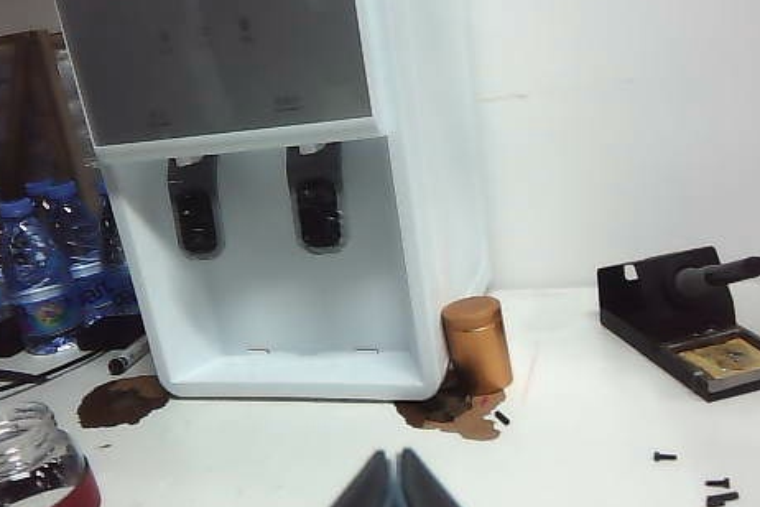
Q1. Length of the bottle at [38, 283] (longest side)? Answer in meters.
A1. ~0.164 metres

